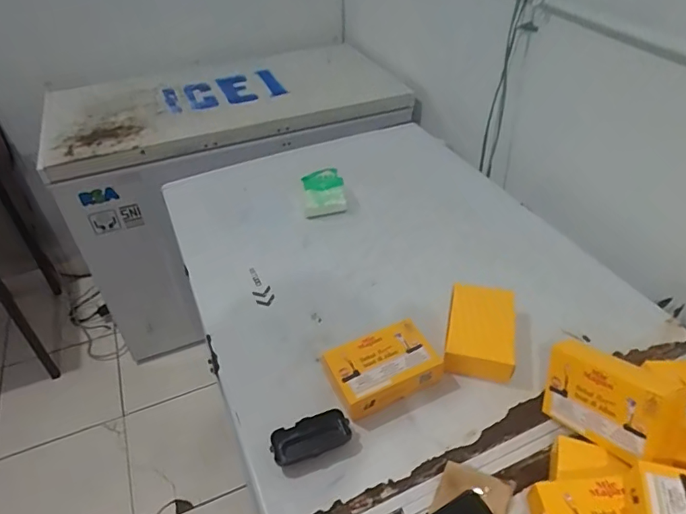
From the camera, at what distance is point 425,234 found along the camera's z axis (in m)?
1.133

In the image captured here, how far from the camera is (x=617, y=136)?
4.002 ft

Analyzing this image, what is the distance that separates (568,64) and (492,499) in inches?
39.77

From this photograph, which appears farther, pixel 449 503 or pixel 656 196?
pixel 656 196

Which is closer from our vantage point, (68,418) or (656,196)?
(656,196)

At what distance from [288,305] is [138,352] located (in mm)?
1427

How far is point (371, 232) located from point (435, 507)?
2.050ft

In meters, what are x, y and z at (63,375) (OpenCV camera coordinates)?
(-1.207, 0.514, 2.128)

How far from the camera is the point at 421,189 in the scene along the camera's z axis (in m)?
1.134

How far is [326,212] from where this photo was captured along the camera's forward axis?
3.773 ft

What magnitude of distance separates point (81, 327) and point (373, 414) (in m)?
2.102

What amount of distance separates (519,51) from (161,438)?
1723 millimetres

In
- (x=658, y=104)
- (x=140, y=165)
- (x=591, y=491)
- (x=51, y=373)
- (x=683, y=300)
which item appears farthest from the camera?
(x=51, y=373)

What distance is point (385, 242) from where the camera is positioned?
1.118 meters

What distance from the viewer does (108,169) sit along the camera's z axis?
1.542 m

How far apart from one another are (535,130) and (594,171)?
0.610 ft

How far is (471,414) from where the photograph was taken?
2.385ft

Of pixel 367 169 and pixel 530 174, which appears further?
pixel 530 174

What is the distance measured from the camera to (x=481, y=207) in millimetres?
1171

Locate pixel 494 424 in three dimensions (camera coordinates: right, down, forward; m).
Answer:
(0.220, 0.244, 0.717)

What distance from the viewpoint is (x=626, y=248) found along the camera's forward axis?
50.55 inches

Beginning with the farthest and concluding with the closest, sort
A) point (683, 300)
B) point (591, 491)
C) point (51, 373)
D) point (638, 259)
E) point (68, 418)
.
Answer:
point (51, 373) → point (68, 418) → point (638, 259) → point (683, 300) → point (591, 491)

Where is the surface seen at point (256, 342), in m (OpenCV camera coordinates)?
(-0.169, 0.169, 0.966)
